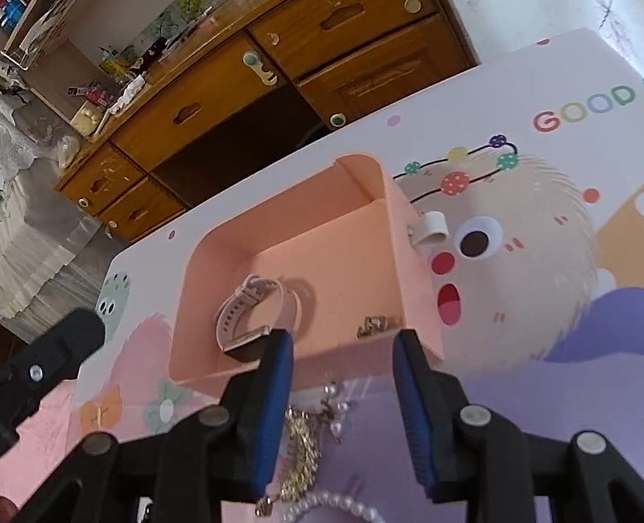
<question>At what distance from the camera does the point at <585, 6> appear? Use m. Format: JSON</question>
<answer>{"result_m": 0.224}</answer>
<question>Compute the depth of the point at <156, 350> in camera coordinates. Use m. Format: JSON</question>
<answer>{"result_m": 0.360}</answer>
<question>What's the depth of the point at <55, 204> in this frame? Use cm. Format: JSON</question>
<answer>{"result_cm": 113.0}</answer>
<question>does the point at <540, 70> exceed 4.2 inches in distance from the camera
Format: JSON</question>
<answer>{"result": true}</answer>
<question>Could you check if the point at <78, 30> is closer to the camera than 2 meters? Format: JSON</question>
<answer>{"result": true}</answer>
